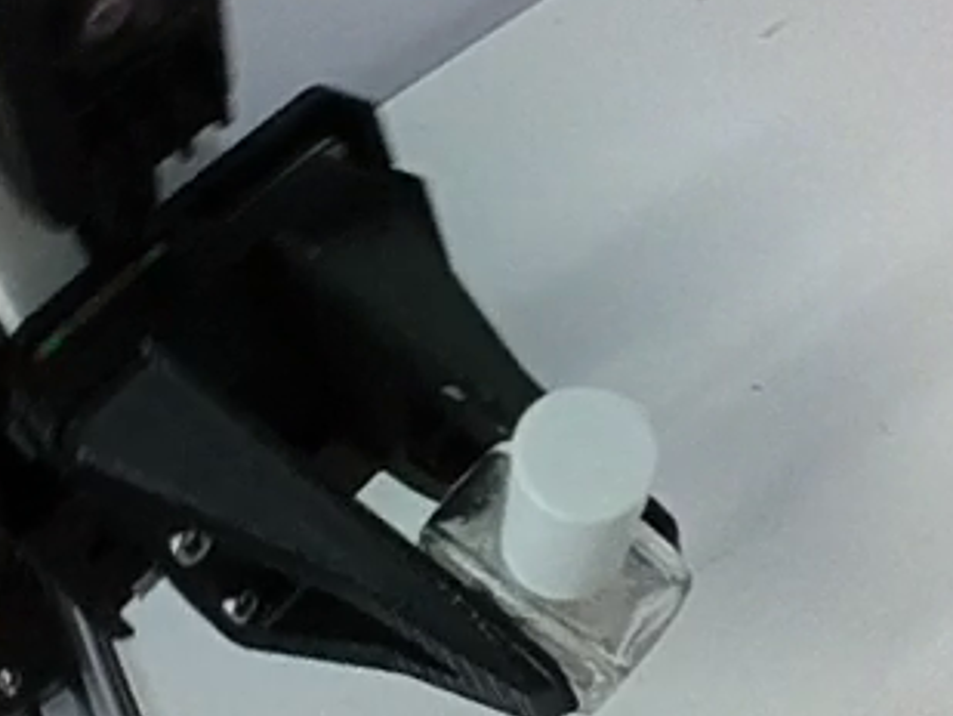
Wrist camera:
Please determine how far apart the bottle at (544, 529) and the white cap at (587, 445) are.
1.2 cm
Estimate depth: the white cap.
12.1 cm
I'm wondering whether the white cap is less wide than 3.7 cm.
yes
